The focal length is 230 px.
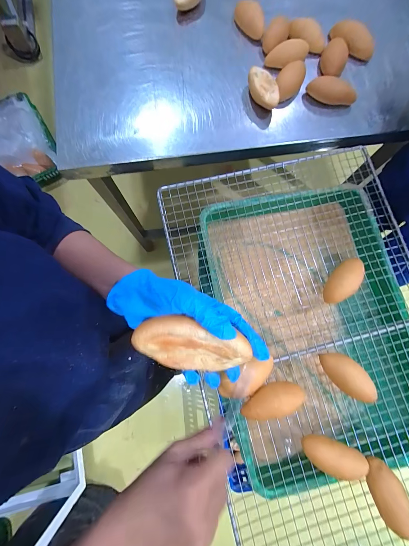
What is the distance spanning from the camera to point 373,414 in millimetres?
456

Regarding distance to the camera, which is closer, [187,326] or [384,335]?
[187,326]

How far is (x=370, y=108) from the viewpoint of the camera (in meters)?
0.572

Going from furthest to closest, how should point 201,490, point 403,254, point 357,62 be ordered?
point 357,62, point 403,254, point 201,490

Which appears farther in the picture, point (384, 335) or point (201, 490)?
point (384, 335)

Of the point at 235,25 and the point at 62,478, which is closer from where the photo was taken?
the point at 235,25

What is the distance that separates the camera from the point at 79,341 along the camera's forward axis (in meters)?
0.236

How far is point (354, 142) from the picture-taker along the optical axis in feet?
1.863

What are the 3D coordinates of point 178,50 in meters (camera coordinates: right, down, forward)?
(-0.068, -0.595, 0.603)

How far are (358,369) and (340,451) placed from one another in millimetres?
153

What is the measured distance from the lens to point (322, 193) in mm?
547

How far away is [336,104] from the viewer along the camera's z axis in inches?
22.07

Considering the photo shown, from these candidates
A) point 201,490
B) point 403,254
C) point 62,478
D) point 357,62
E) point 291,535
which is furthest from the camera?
point 62,478

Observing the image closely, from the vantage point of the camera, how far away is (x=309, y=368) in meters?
0.538

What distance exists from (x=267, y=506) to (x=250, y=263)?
0.485m

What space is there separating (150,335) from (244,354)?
0.308 feet

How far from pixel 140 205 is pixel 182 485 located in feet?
4.500

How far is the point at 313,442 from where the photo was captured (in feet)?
1.391

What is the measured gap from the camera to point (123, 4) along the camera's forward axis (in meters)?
0.636

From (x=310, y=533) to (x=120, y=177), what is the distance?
145.9 cm

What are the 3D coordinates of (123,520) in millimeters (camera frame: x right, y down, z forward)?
(-69, 209, 190)

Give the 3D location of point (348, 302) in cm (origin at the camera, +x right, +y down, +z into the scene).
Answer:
(31.7, 6.4, 49.9)
